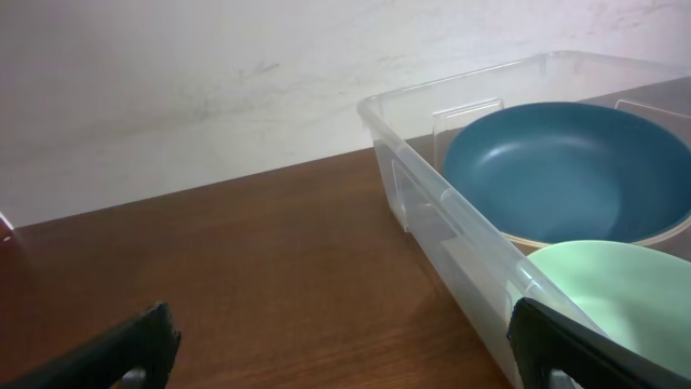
Prompt: Find: distance between gripper tips and the pale green bowl at pixel (x=622, y=280). I need it in millimeters. Leave out the unit.
Response: 233

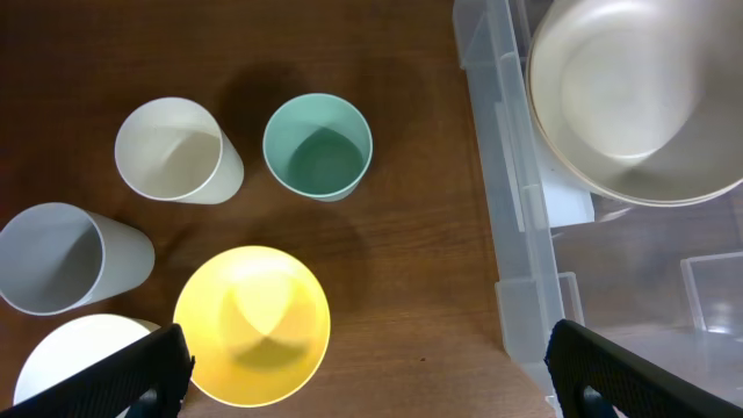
Prompt: Find: distance between gripper tips and the glossy yellow bowl at pixel (x=251, y=308). I need it in millimeters. Leave out the unit.
Response: 264

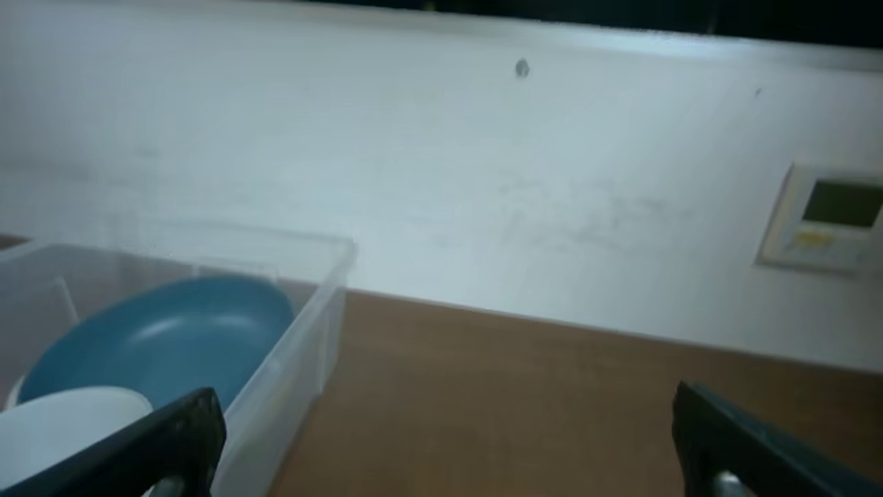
Prompt: Find: distance between gripper tips and the white bowl at pixel (x=50, y=427). I need it in millimeters. Leave out the unit.
Response: 243

